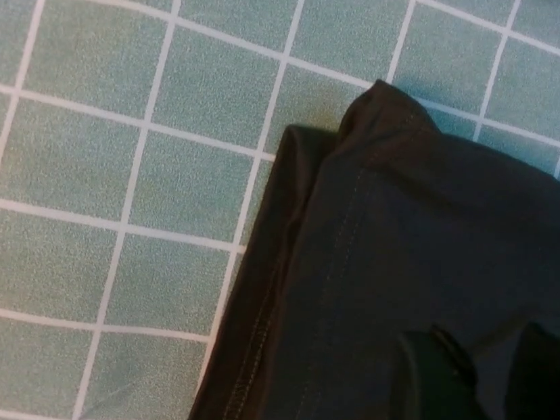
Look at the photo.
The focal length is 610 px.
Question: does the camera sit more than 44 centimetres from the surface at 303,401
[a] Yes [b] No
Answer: b

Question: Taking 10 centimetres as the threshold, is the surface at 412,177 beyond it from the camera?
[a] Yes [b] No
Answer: a

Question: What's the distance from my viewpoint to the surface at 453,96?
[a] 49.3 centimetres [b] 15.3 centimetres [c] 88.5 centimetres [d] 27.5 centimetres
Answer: d

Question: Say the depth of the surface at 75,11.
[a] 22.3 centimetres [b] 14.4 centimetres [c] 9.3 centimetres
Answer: a

